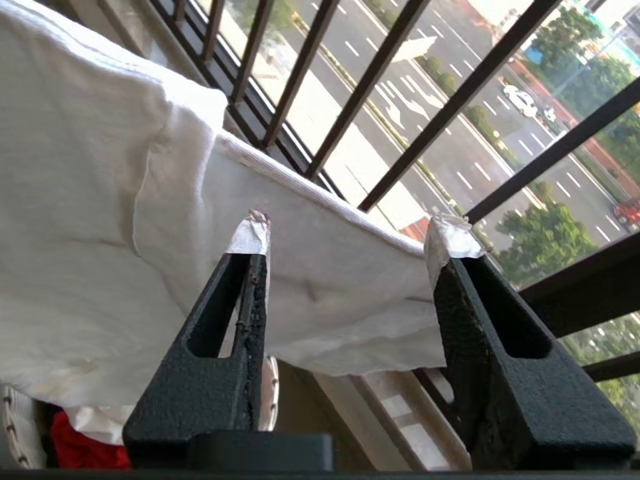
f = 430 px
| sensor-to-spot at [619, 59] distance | 45.7cm |
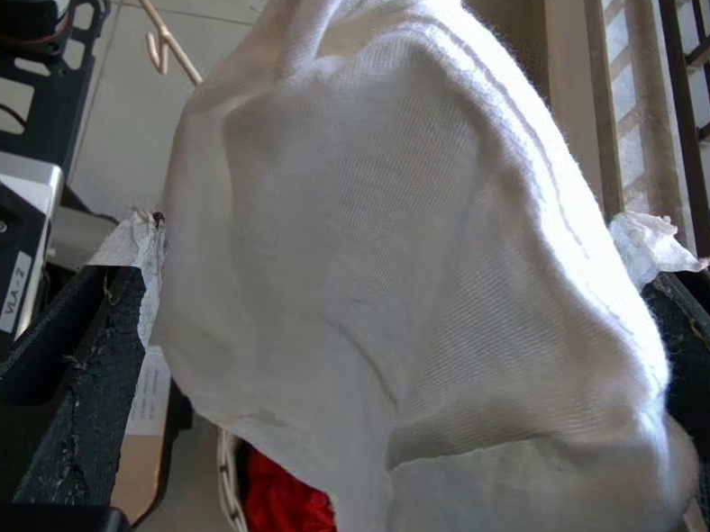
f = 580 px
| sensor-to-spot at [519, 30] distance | 130.6cm |
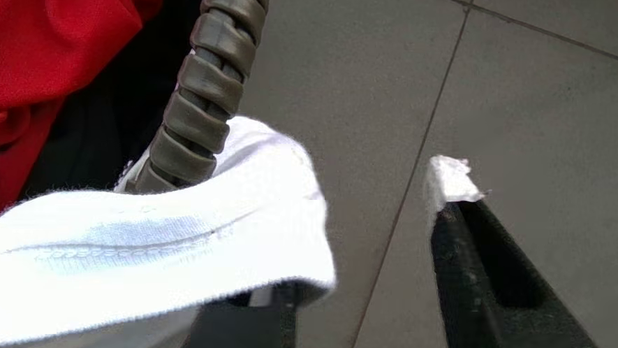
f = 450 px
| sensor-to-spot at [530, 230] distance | 58.8cm |
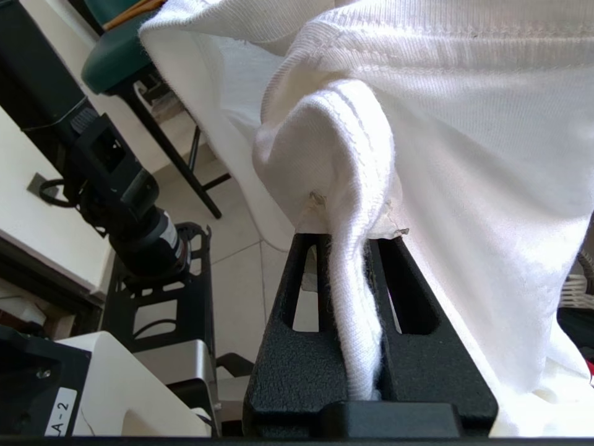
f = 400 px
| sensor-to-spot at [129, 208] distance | 50.4cm |
